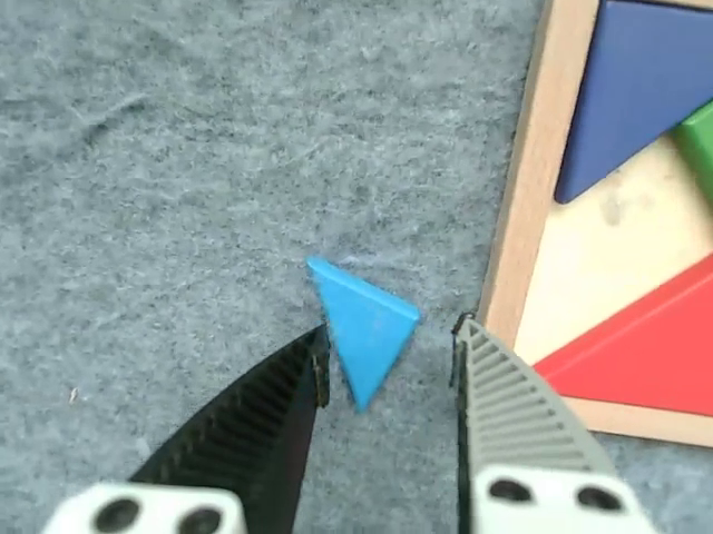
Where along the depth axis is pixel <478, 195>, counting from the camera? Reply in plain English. Seen from the camera, pixel <478, 195> lies at a depth of 13.5 centimeters.
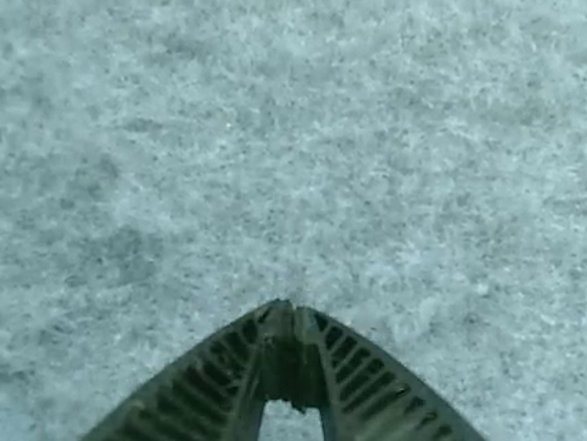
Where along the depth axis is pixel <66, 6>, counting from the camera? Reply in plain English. Seen from the camera, pixel <66, 6> lies at a depth of 14.4 centimeters.
